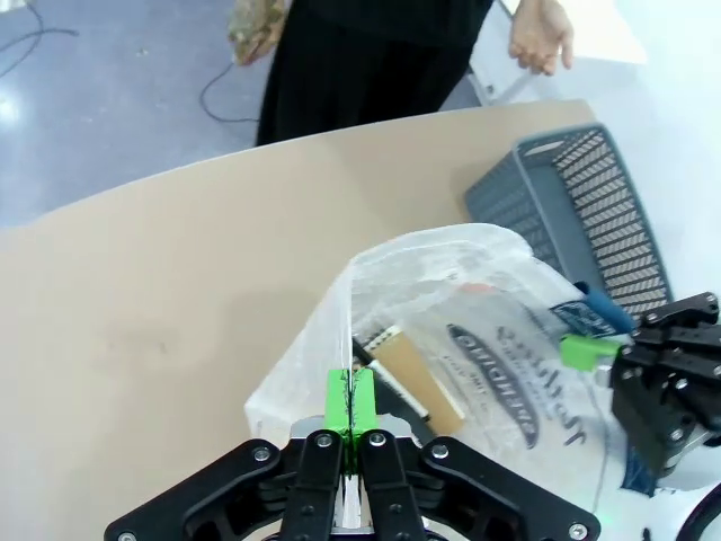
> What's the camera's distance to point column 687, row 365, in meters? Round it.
From the viewpoint of this photo, point column 687, row 365 is 0.14 m away.
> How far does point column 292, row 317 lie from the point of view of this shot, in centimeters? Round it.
Point column 292, row 317 sits 43 cm from the camera.
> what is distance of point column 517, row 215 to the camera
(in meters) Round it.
The distance from the camera to point column 517, row 215 is 0.44 m.
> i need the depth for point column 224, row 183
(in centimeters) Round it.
The distance from the camera to point column 224, row 183 is 44 cm.
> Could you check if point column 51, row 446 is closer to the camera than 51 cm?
Yes
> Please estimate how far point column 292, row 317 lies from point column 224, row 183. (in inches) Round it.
Taking depth into account, point column 292, row 317 and point column 224, row 183 are 7 in apart.
